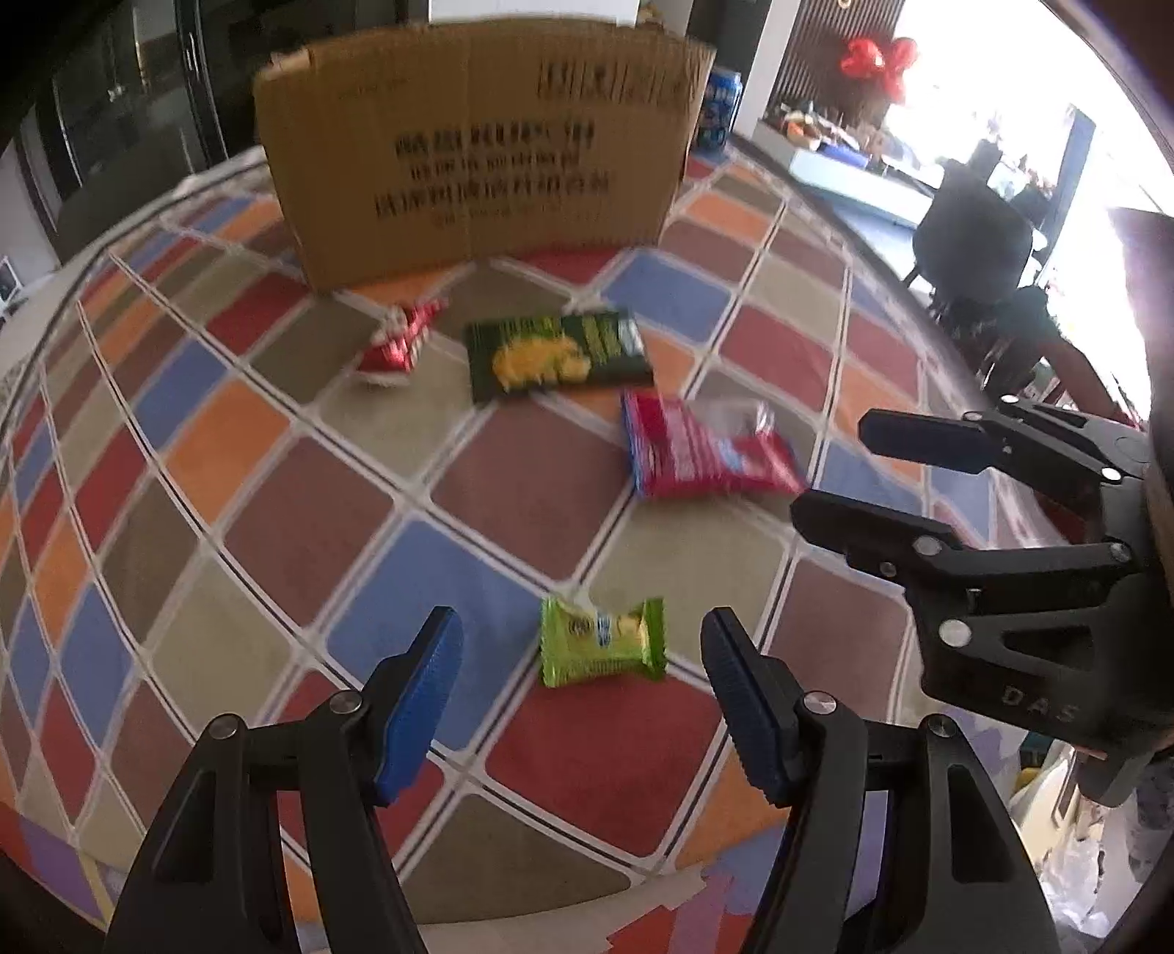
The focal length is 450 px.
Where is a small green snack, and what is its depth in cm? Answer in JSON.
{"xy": [585, 643], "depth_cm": 14.7}
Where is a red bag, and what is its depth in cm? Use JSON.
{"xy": [687, 448], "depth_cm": 18.2}
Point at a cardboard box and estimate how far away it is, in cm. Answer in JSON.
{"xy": [417, 147], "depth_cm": 16.0}
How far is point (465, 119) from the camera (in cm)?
15.4
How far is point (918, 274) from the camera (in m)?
1.022
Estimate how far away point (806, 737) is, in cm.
6.6
